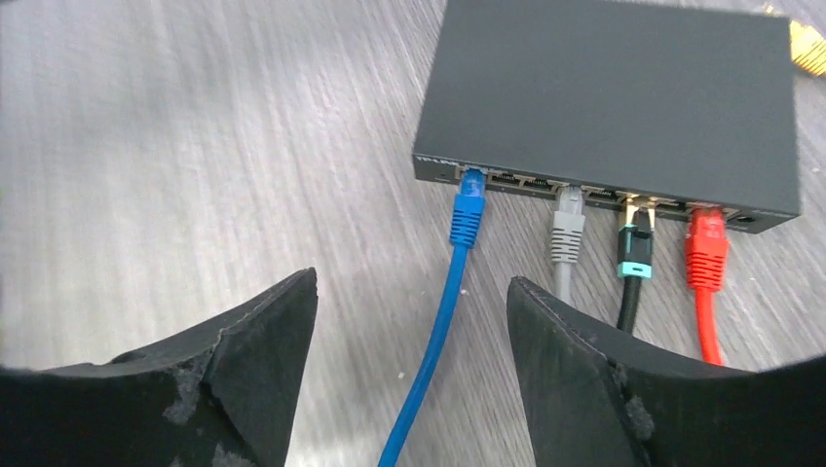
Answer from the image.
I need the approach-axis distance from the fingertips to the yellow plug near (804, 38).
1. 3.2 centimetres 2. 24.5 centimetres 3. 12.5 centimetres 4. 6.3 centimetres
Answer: 3.
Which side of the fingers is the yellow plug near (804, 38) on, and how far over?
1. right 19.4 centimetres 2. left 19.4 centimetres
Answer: 1.
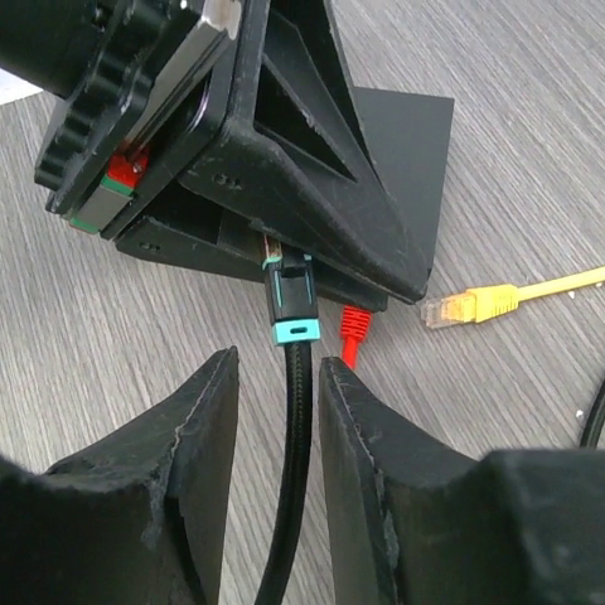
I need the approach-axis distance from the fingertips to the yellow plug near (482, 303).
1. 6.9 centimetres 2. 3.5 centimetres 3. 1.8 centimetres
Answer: 1.
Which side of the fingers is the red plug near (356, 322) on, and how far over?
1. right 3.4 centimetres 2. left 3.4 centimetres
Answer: 1.
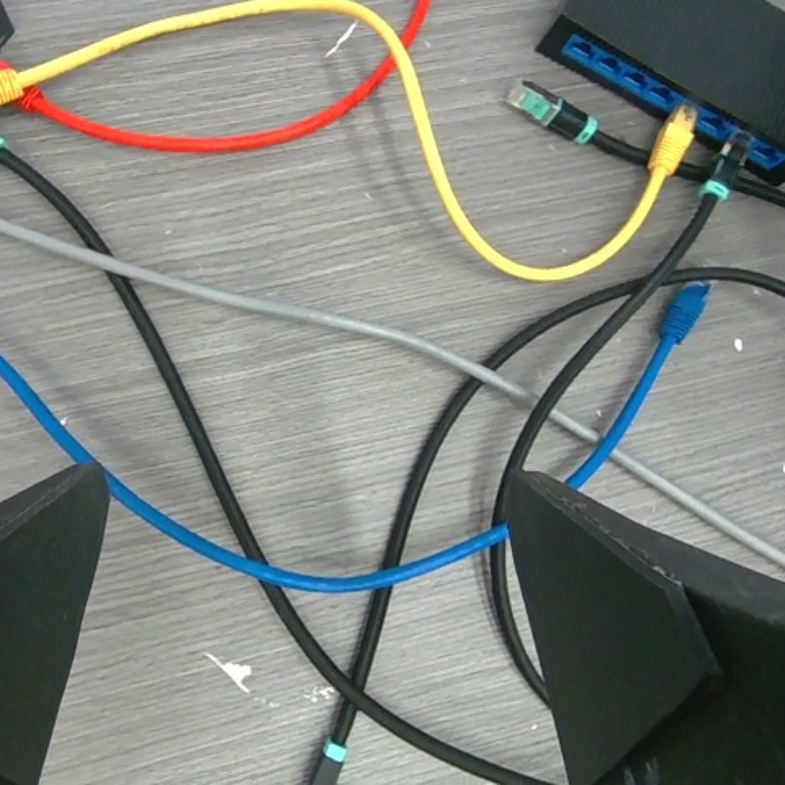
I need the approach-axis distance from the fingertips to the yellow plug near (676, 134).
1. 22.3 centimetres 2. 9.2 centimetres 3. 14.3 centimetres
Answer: 1.
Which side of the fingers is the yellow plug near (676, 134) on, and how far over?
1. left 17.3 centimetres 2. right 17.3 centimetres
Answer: 2.
